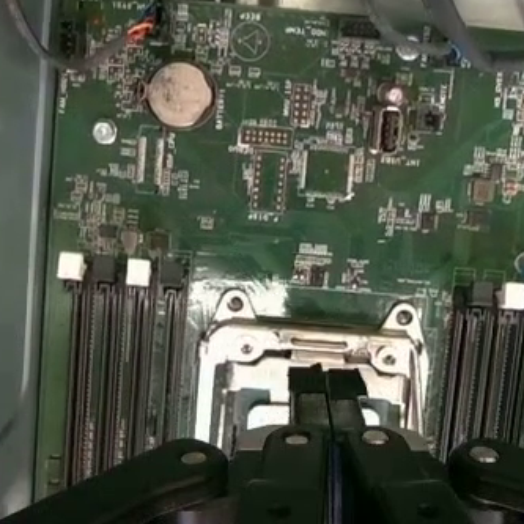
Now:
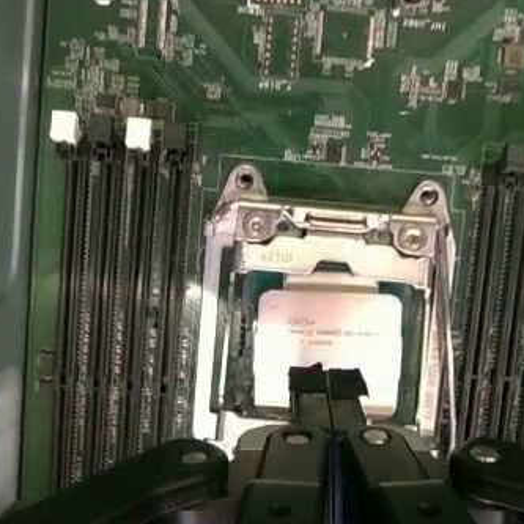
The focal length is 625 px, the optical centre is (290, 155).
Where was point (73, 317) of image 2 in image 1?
[78, 427]
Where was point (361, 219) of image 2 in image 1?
[341, 340]
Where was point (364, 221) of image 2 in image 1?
[344, 341]
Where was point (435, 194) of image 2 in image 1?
[409, 314]
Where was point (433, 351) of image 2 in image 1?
hidden
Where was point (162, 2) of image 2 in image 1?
[159, 142]
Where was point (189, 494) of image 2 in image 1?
on the gripper
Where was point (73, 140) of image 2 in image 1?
[78, 277]
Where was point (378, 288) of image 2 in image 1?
hidden
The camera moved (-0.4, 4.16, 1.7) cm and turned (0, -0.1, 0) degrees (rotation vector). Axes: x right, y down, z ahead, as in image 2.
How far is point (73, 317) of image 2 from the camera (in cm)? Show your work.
Match in image 1: (78, 427)
Lens distortion: small
Corrected for the turn = (78, 427) rotated by (0, 0.1, 0) degrees = (79, 427)
Disparity in y = 427 − 317 = 110 px
Pixels from centre = 427 − 155 = 272 px
Depth = (focal length × move down − pixels from centre × move ahead) ÷ disparity = (625 × 4.16 − 272 × 1.7) ÷ 110 = (2600 − 462.4) ÷ 110 = 2137.6 ÷ 110 = 19.4 cm
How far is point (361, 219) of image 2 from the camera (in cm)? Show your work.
Match in image 1: (341, 340)
Lens distortion: small
Corrected for the turn = (341, 340) rotated by (0, 0.1, 0) degrees = (342, 340)
Disparity in y = 340 − 219 = 121 px
Pixels from centre = 340 − 155 = 185 px
Depth = (focal length × move down − pixels from centre × move ahead) ÷ disparity = (625 × 4.16 − 185 × 1.7) ÷ 121 = (2600 − 314.5) ÷ 121 = 2285.5 ÷ 121 = 18.9 cm
